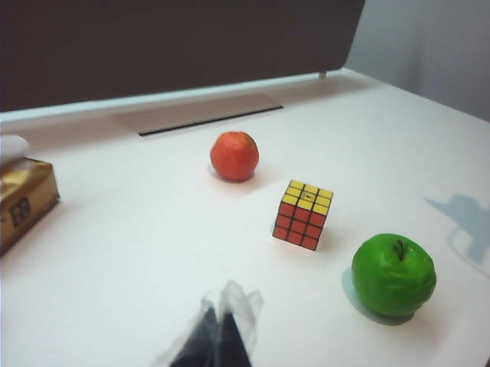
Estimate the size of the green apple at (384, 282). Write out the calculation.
Real span ≈ 8.4 cm
Endpoints: (363, 304), (420, 247)
Apparent span = √((420 − 363)² + (304 − 247)²) = 81 px
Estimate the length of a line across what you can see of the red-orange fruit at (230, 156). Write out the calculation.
Real span ≈ 7.3 cm
Endpoints: (210, 156), (259, 156)
Apparent span = 259 − 210 = 49 px
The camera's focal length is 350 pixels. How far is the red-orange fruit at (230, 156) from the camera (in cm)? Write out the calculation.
Distance = focal length × real span ÷ apparent span = 350 × 7.3 ÷ 49 = 52.1 cm
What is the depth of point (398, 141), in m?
0.764
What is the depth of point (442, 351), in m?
0.342
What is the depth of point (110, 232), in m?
0.406
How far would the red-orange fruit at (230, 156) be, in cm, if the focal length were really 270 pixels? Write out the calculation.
Distance = focal length × real span ÷ apparent span = 270 × 7.3 ÷ 49 = 40.2 cm
